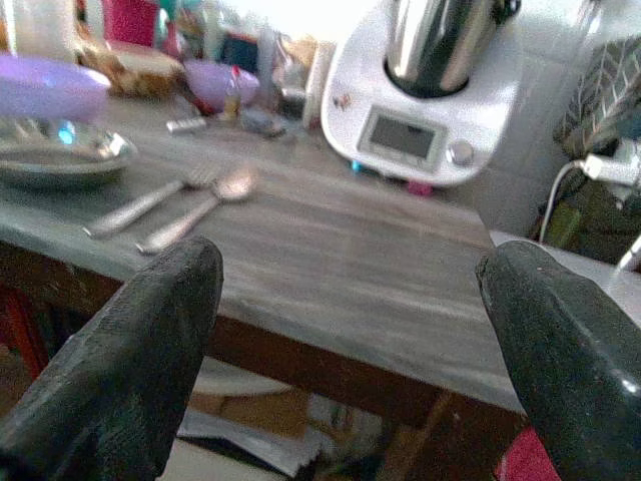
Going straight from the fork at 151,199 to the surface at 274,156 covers 26.1 centimetres.
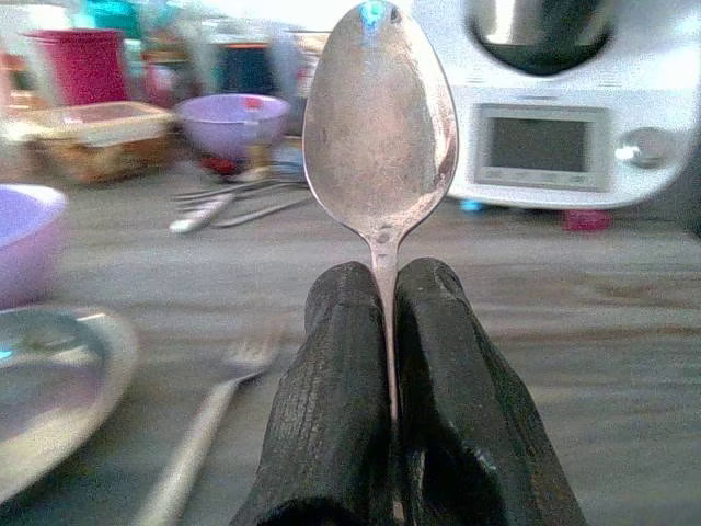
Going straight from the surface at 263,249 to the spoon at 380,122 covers 25.9 centimetres.
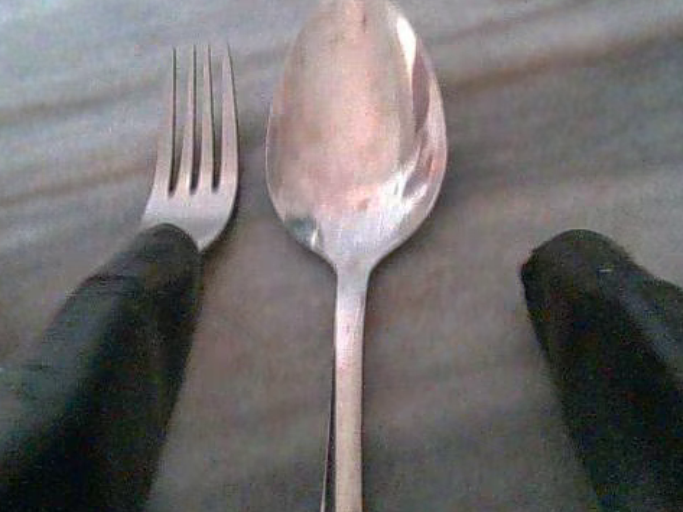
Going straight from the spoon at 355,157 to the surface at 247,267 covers 3.0 centimetres.
